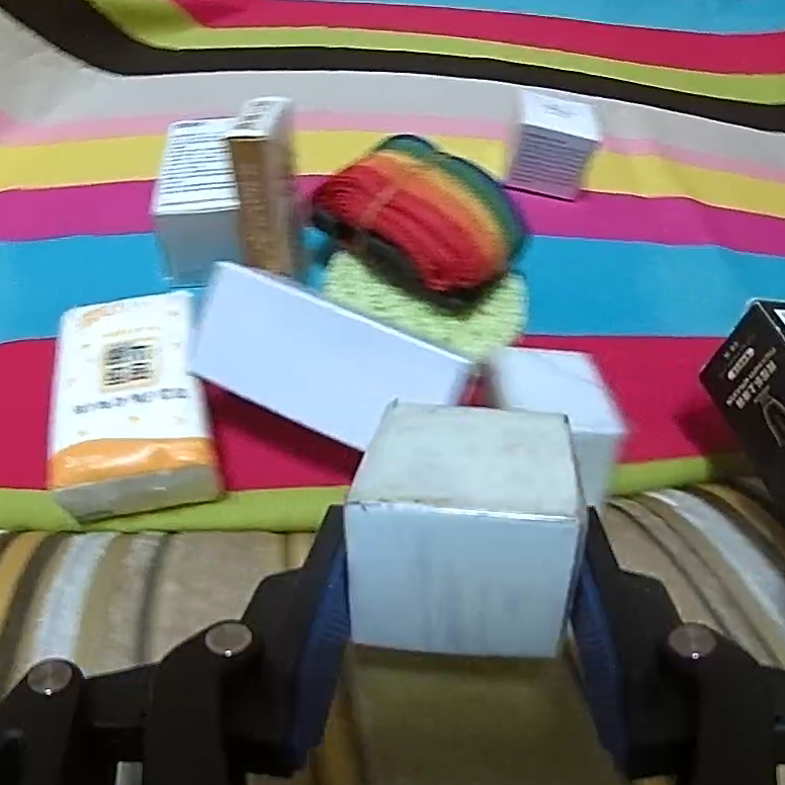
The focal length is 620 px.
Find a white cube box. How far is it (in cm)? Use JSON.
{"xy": [462, 521], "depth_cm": 9.7}
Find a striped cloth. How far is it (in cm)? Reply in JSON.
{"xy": [52, 5], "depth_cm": 28.8}
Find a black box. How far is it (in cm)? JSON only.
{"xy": [783, 379], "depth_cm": 18.1}
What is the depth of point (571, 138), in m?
0.294
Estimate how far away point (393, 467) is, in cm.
10.8
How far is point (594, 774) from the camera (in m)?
0.108
